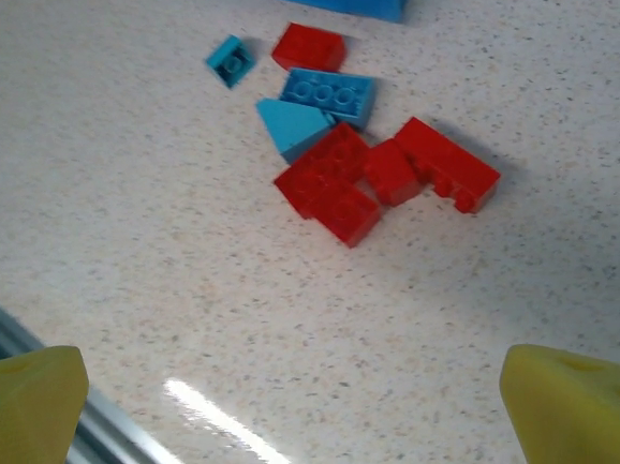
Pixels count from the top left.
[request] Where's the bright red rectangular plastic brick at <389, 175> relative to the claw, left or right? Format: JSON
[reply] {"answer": "right"}
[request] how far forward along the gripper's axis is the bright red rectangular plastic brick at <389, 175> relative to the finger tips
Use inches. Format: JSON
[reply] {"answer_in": 6.7}
